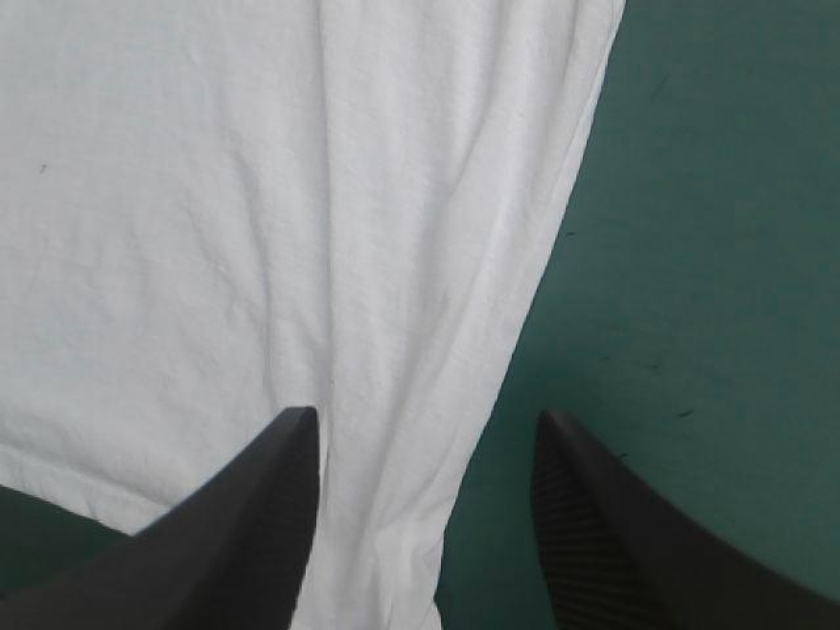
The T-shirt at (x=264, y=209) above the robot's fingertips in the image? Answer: Yes.
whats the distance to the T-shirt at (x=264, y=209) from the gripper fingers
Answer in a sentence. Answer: The Euclidean distance from the gripper fingertips to the T-shirt at (x=264, y=209) is 22.2 cm.
